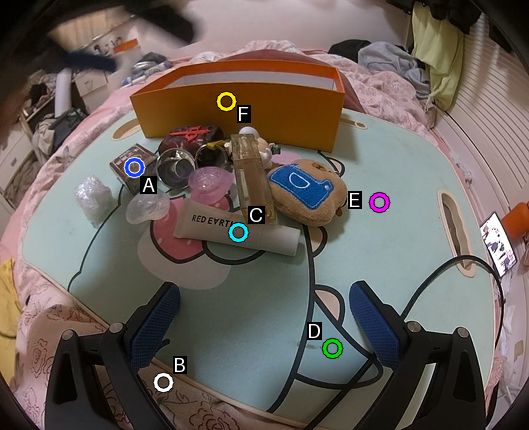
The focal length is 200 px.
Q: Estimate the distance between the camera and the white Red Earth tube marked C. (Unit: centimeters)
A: 12.0 cm
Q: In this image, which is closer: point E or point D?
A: point D
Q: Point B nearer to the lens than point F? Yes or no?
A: yes
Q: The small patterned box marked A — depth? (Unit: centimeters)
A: 15.6 cm
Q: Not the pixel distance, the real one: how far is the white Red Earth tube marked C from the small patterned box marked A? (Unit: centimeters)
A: 12.5 cm
